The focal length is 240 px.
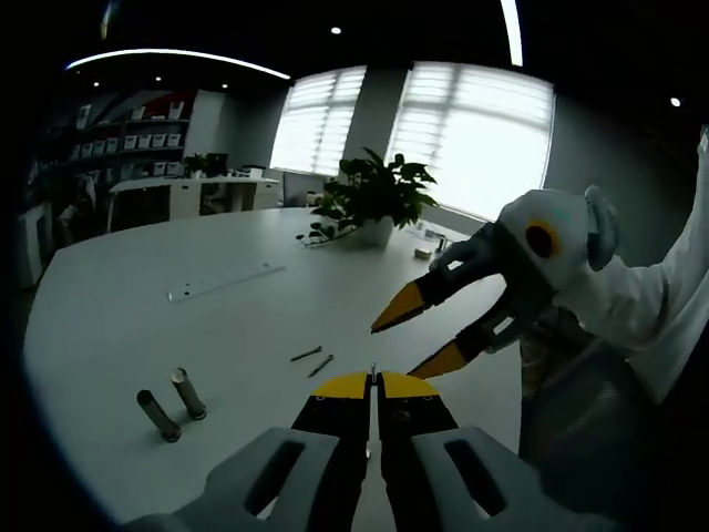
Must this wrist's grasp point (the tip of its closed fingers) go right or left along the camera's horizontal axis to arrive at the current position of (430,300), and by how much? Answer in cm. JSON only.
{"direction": "right", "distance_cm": 4.2}

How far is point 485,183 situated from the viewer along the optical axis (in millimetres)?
2042

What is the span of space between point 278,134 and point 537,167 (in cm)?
400.9

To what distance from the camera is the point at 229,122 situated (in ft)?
12.404

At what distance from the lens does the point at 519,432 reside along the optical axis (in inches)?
8.67

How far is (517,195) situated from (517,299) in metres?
2.336

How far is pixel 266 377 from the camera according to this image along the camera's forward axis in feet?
0.829

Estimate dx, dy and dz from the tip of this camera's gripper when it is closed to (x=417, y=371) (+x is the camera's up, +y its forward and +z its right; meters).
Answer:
(-0.015, 0.042, 0.031)

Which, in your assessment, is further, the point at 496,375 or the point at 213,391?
the point at 496,375

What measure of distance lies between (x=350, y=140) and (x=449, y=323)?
2.855m

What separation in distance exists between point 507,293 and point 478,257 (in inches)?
1.47

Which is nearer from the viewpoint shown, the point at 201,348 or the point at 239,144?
the point at 201,348

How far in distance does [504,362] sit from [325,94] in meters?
3.911

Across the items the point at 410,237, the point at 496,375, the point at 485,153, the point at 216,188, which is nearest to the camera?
the point at 496,375

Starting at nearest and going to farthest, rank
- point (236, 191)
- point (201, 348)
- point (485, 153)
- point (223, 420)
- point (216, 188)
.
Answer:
point (223, 420)
point (201, 348)
point (485, 153)
point (236, 191)
point (216, 188)

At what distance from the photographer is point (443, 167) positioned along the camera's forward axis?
2.224 metres

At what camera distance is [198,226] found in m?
0.679

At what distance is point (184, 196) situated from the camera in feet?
6.309

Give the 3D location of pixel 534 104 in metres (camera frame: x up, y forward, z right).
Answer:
(1.713, 1.490, 1.695)

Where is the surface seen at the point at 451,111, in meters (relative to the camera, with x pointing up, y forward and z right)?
(1.730, 1.998, 0.883)

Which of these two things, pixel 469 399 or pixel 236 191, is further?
pixel 236 191

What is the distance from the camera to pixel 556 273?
0.120 metres

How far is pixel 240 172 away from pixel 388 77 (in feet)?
8.336

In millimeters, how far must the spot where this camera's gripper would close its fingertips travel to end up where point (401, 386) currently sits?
29

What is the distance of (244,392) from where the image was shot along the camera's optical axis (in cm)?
22.0

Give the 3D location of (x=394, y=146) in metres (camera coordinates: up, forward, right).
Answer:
(1.443, 2.444, 0.291)

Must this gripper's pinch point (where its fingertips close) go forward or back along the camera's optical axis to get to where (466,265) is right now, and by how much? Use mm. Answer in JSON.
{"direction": "forward", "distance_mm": 58}
